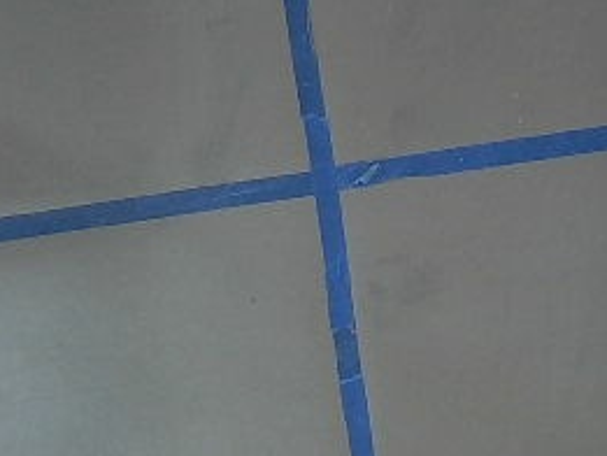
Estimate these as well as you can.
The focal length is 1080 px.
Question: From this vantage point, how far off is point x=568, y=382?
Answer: 43.9 cm

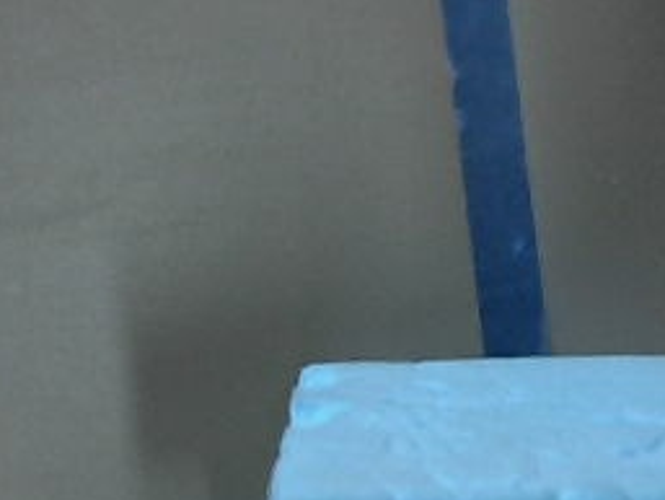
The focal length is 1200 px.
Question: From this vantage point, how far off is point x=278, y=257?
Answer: 18.3 cm

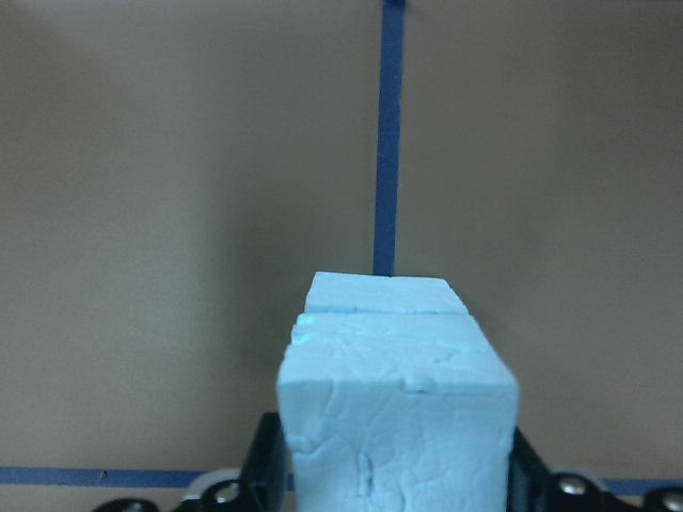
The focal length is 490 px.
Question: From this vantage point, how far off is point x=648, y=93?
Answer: 21.6 cm

